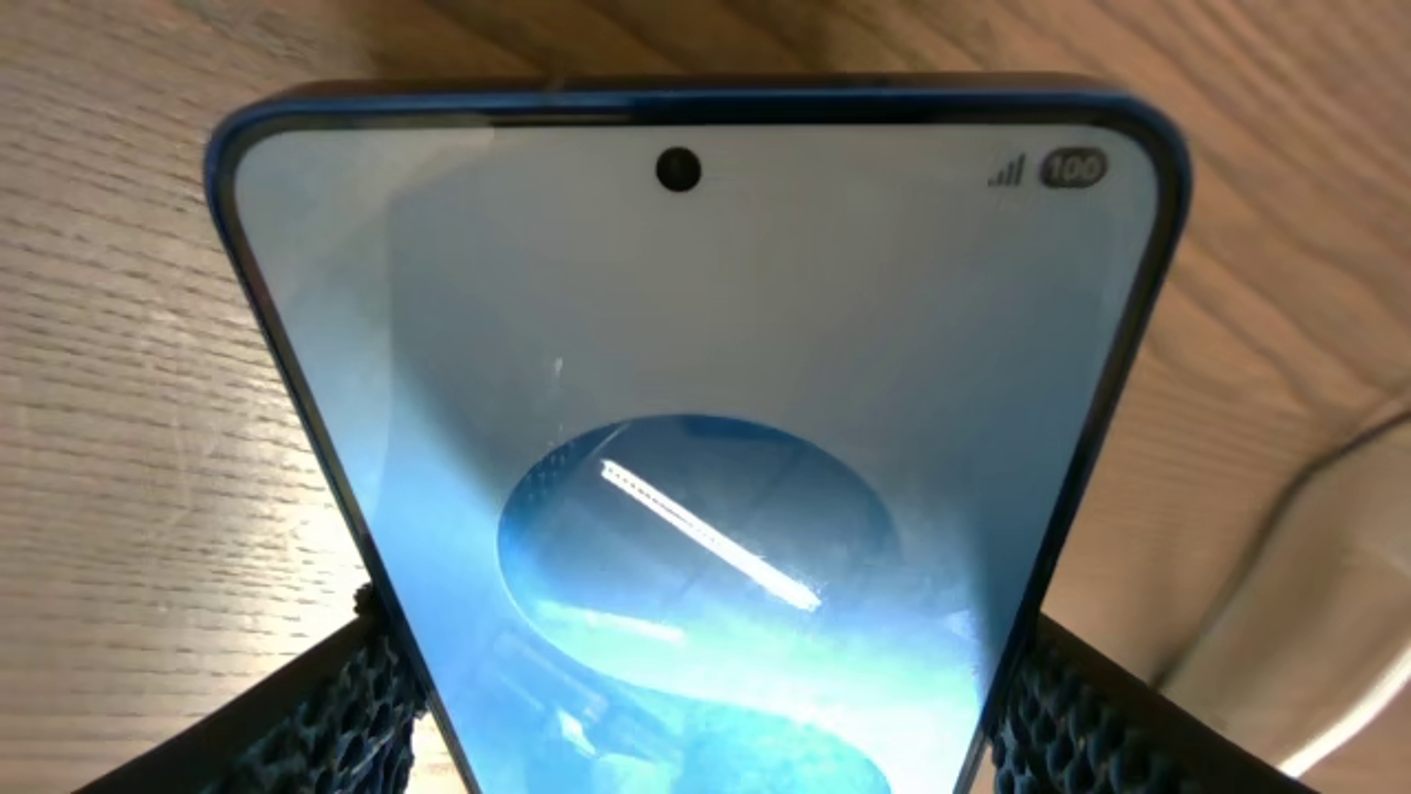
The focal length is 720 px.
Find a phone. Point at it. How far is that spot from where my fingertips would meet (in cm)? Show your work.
Where the fingertips would meet: at (703, 651), depth ≈ 9.5 cm
Phone: at (702, 329), depth ≈ 5.8 cm
Forward = object depth − fingertip depth = 5.8 − 9.5 = -3.7 cm
Right of the fingertips ≈ 0.0 cm
Down from the fingertips ≈ -3.9 cm
Total distance = √(forward² + right² + down²) = √((-3.7)² + 0.0² + (-3.9)²) = 5.4 cm
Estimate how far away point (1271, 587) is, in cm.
34.6
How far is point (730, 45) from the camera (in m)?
0.145
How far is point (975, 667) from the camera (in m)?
0.080
